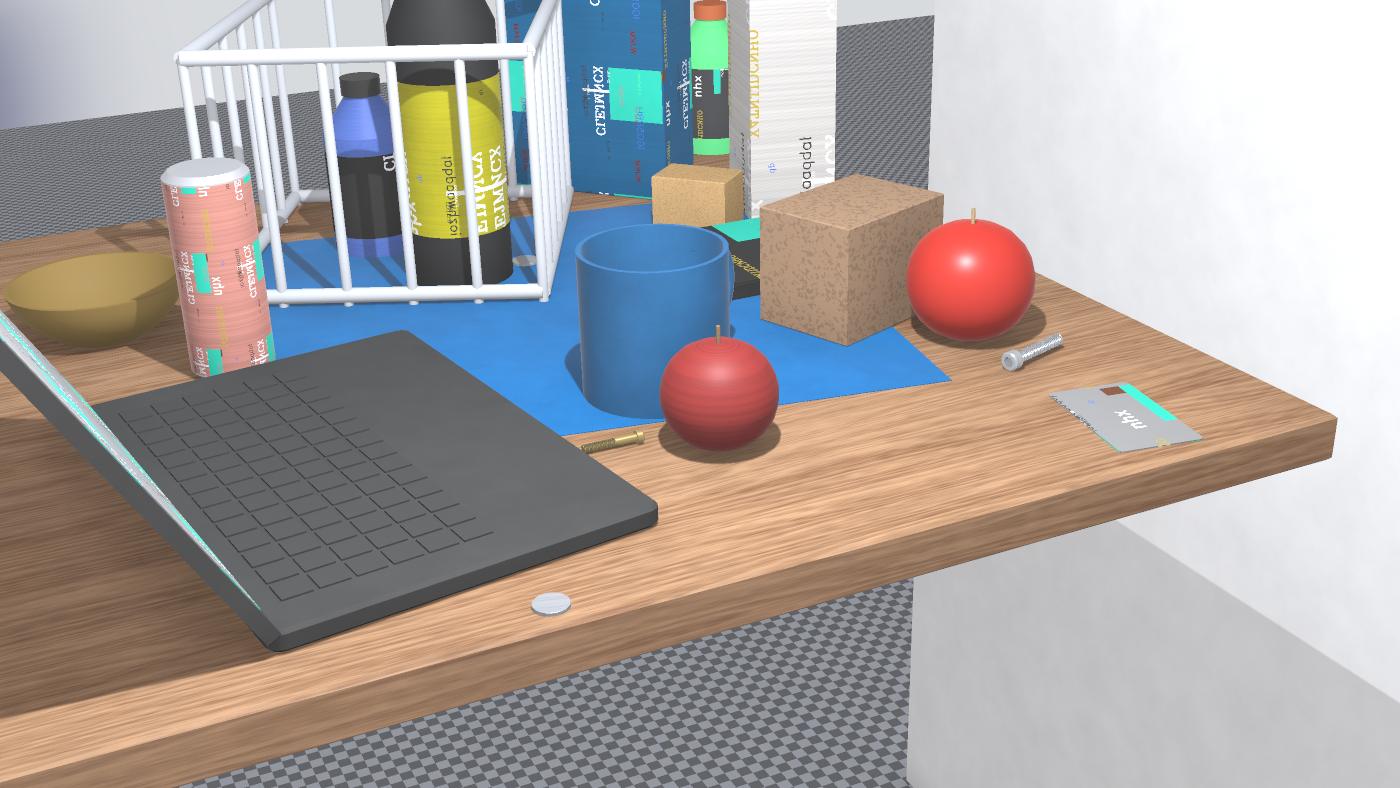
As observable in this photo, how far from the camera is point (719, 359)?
2.906ft

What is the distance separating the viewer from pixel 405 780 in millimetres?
2028

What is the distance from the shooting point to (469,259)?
1.159 m

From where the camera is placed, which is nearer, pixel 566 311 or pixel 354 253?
pixel 566 311

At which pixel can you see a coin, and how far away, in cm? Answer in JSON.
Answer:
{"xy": [551, 604], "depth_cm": 76.4}

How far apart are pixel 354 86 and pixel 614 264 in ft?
1.059

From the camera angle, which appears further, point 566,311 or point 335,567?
point 566,311

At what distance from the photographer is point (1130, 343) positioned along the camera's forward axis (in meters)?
1.049

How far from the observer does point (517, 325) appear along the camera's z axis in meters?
1.101

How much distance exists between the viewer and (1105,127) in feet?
4.661

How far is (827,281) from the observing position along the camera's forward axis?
104.7 centimetres

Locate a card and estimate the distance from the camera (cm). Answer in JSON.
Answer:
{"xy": [1125, 417], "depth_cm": 94.4}

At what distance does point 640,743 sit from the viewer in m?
2.088

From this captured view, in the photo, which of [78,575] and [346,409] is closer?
[78,575]

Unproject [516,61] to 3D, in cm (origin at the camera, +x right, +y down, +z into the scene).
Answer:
(-15.5, -28.1, 136.1)

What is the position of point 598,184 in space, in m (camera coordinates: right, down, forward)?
(-0.087, -0.179, 1.376)

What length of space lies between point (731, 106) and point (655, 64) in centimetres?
7.1

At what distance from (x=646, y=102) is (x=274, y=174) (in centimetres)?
30.8

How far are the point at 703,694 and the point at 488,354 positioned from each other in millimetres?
1220
